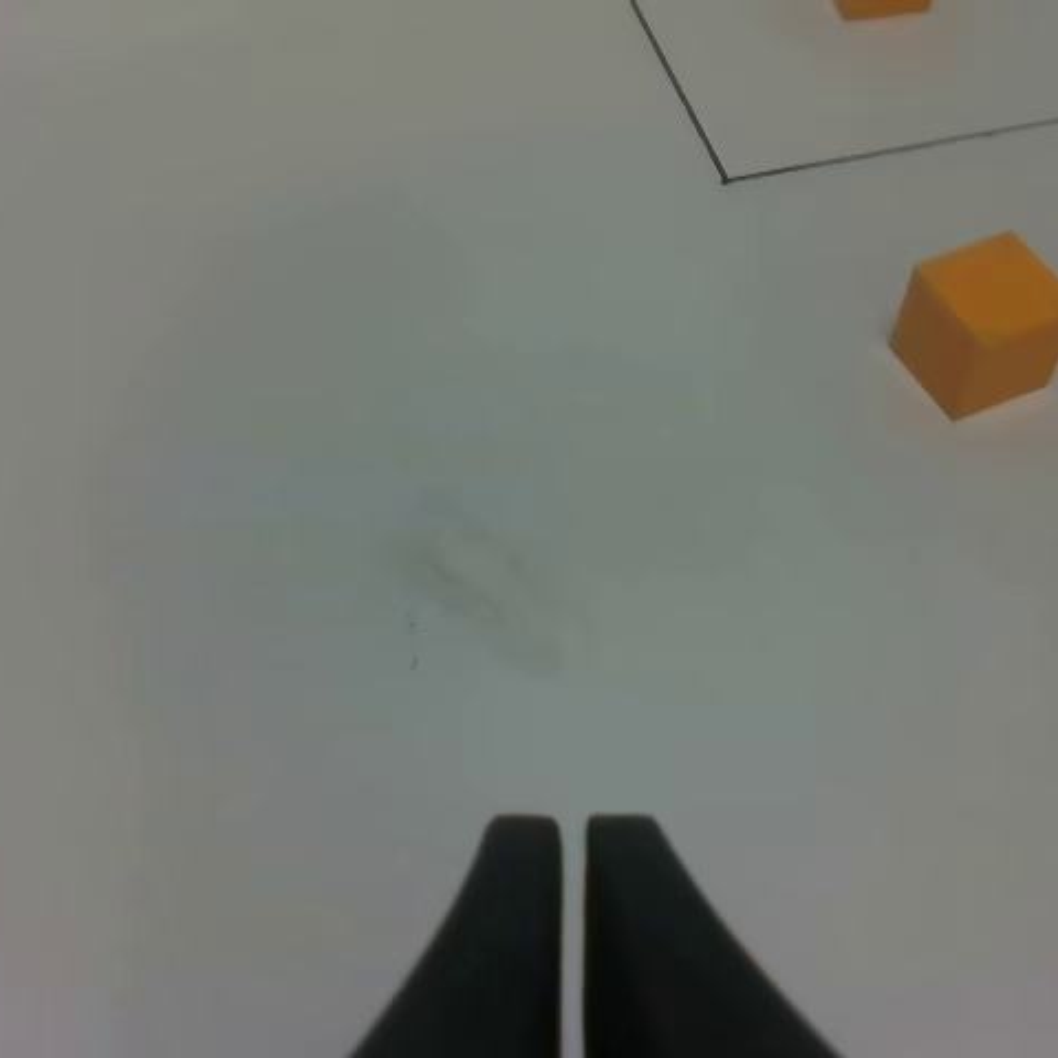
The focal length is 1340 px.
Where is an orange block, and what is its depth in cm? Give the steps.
Location: (986, 320)
Opposite edges: (928, 263), (1039, 386)
Apparent span = sqrt((1039 - 928)^2 + (386 - 263)^2) = 166 px
Physical span ≈ 5.3 cm
Distance = focal length * physical span / apparent span = 1340 * 5.3 / 166 = 42.8 cm
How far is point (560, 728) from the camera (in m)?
0.358
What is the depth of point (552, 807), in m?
0.345
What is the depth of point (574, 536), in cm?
39.3
